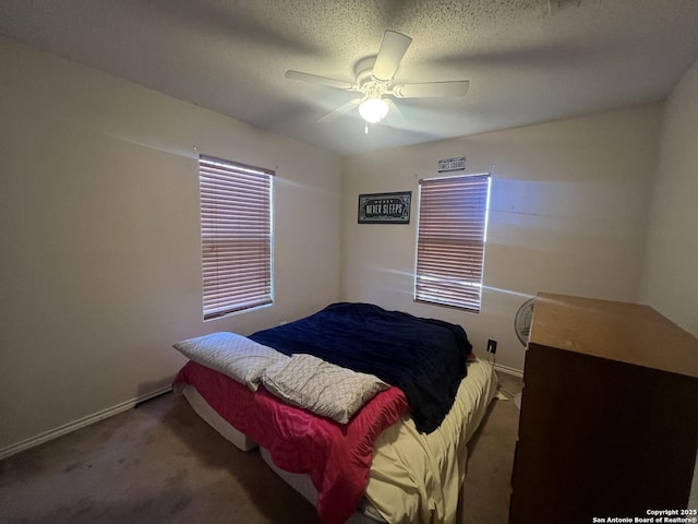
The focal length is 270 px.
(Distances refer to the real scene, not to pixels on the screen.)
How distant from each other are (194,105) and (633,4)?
281 centimetres

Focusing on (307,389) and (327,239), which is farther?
(327,239)

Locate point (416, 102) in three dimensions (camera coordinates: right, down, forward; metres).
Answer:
(0.54, -1.28, 2.16)

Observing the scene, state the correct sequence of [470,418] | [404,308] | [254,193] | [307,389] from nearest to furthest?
1. [307,389]
2. [470,418]
3. [254,193]
4. [404,308]

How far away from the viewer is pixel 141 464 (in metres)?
1.59

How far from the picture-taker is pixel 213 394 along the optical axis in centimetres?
179

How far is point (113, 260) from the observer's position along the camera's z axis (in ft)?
6.40

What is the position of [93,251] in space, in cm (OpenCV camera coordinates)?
(-176, -7, 186)

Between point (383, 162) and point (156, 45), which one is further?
point (383, 162)

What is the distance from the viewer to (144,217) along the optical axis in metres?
2.08

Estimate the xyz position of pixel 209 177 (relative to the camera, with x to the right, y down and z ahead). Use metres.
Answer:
(-1.27, -0.77, 2.47)

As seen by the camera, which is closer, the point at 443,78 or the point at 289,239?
the point at 443,78

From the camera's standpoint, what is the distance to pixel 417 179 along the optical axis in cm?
320

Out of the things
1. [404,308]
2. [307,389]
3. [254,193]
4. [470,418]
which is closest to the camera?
[307,389]

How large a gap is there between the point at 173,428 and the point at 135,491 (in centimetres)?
46

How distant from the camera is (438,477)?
1288mm

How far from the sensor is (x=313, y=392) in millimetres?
1413

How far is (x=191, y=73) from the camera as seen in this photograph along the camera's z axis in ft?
6.09

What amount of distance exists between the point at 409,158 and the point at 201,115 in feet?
7.23

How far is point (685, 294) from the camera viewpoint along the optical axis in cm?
152

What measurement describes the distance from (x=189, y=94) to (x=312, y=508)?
2892 mm

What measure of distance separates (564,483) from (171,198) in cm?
282

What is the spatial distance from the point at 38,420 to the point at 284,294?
201 centimetres
